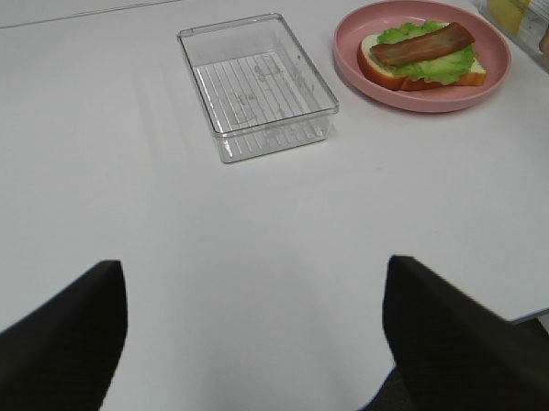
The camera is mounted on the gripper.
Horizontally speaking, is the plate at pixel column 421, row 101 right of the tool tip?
Yep.
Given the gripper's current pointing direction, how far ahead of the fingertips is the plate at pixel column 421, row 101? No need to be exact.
39 centimetres.
